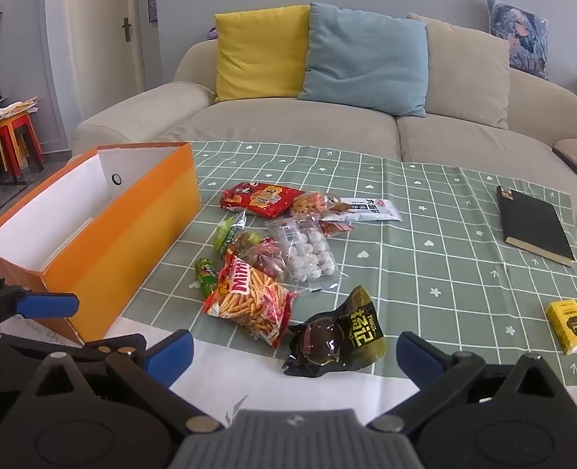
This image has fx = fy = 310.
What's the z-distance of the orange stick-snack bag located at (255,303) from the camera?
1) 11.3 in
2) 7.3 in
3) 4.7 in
1)

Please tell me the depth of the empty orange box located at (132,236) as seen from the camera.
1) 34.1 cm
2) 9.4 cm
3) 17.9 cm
1)

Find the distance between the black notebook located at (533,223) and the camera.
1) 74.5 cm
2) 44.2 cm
2)

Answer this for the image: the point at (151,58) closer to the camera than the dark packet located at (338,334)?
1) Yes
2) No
2)

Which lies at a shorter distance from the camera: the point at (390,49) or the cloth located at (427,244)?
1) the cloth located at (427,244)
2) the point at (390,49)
1)

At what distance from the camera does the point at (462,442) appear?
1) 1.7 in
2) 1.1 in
1)

